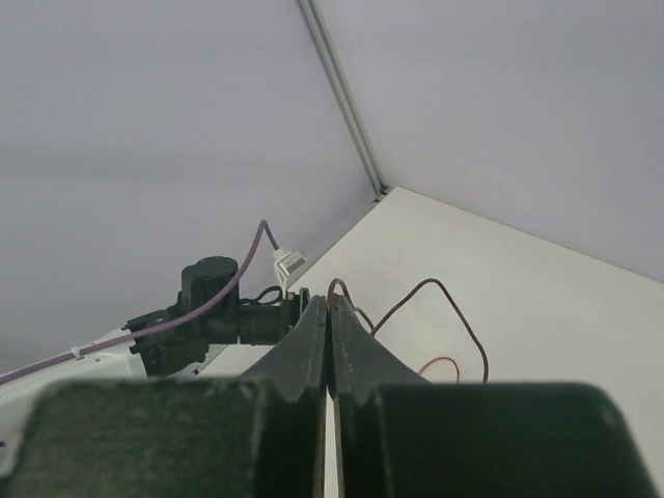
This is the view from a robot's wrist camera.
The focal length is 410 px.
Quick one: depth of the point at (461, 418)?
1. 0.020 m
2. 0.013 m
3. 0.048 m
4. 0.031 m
4. 0.031 m
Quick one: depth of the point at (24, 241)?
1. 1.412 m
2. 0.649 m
2. 0.649 m
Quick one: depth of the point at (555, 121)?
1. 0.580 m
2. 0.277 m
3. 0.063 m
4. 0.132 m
1. 0.580 m
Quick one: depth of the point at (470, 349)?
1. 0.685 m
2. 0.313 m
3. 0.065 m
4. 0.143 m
1. 0.685 m
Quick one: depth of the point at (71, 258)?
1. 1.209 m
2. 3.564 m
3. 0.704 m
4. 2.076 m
3. 0.704 m
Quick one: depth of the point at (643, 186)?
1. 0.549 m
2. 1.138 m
1. 0.549 m
